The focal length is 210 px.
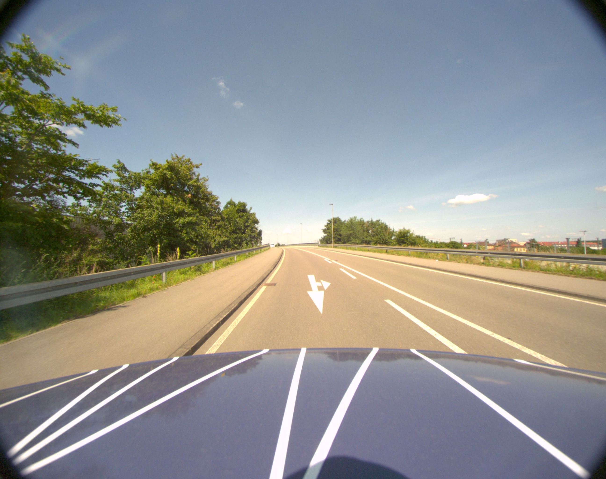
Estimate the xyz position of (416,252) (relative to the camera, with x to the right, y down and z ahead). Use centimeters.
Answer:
(826, 79, 1569)

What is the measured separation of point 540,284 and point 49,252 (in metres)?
15.9

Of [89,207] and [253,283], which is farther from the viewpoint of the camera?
[89,207]

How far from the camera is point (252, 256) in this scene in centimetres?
1973

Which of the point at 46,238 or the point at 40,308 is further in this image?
the point at 46,238

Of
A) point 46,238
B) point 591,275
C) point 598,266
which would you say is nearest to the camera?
point 46,238

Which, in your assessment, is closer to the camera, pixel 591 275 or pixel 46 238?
pixel 46 238

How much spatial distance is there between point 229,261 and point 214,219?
7.55 meters

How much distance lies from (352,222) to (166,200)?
97.3 feet

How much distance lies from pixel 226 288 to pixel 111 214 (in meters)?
8.34

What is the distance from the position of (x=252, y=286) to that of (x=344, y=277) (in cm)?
405

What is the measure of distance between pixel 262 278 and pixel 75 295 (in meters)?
5.58

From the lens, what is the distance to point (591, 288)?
6.23m

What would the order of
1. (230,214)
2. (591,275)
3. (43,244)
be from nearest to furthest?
(43,244), (591,275), (230,214)

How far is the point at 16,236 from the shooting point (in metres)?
5.00

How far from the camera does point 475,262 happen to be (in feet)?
36.7

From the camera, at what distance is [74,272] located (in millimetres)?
7331

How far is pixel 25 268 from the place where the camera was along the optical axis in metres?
5.48

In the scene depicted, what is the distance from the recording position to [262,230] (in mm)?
49779

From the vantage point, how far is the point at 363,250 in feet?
89.9

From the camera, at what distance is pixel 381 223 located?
109 ft

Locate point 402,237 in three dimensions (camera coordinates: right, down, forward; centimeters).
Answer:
(1000, -42, 2167)

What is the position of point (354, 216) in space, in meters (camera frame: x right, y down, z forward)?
(9.21, -4.57, 39.06)
